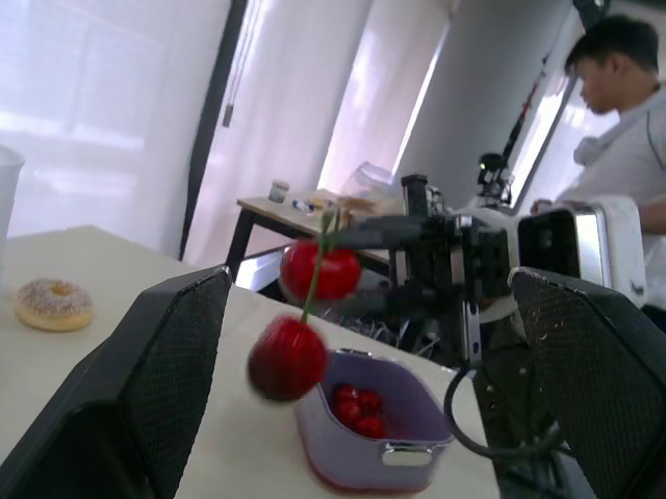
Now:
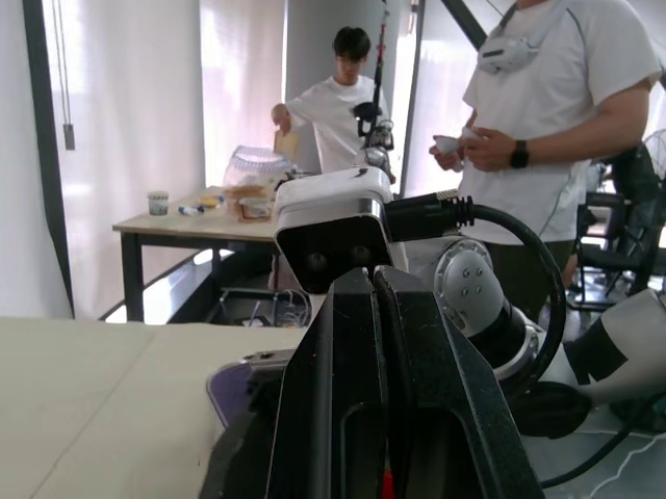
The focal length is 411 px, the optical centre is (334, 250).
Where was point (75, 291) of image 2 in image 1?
[188, 245]
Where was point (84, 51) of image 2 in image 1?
[262, 47]
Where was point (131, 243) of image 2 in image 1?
[247, 219]
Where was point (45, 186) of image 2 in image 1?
[197, 151]
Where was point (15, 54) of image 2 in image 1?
[214, 40]
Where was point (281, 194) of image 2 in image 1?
moved
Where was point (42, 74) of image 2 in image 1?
[226, 59]
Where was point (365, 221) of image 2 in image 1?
moved
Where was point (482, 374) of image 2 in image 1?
on the gripper
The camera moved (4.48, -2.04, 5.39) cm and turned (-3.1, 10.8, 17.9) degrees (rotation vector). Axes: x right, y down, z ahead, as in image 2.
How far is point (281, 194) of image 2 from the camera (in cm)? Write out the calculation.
In image 1: it moved, so can't triangulate
Depth ≈ 16.1 cm
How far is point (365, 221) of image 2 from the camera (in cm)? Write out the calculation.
In image 1: it moved, so can't triangulate
Depth ≈ 14.7 cm
